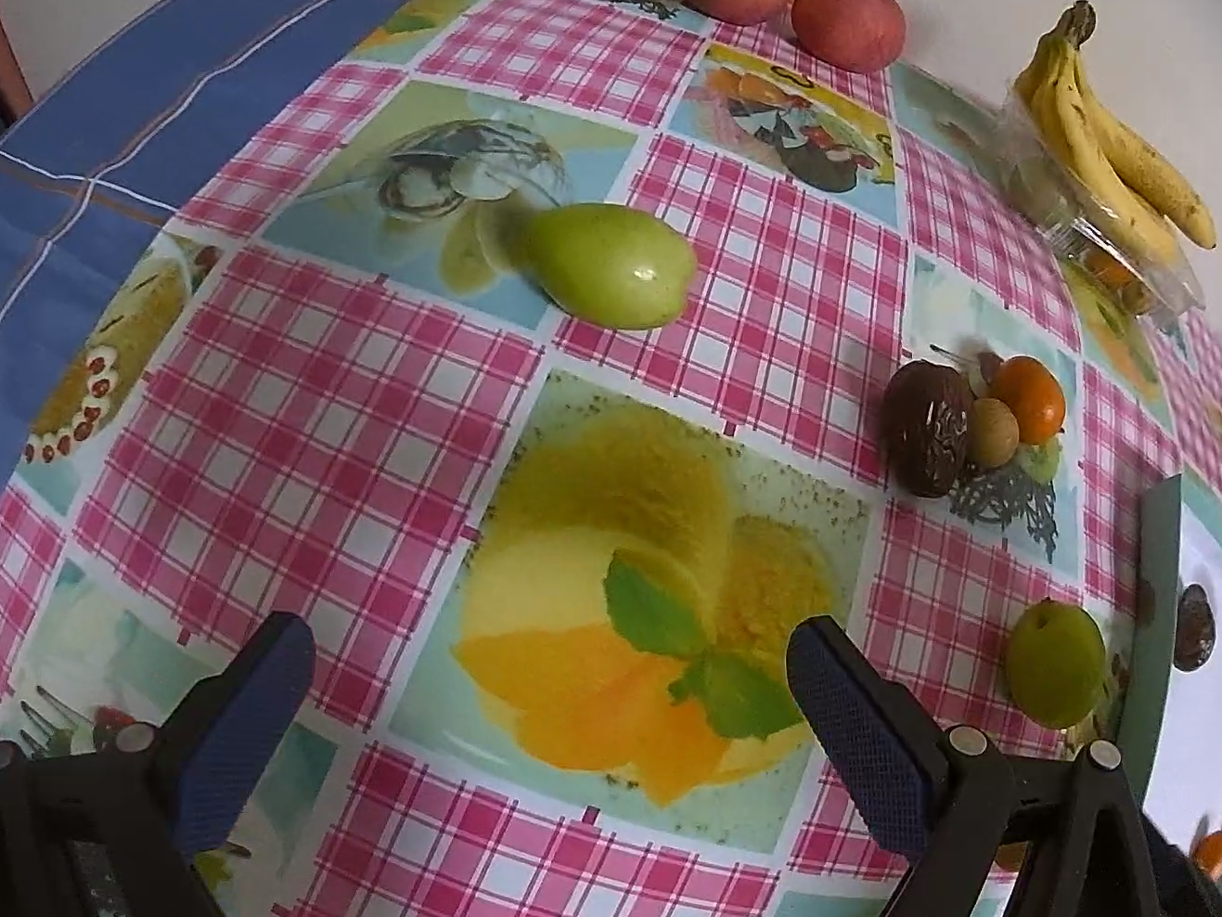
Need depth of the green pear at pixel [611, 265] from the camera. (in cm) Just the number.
14.9
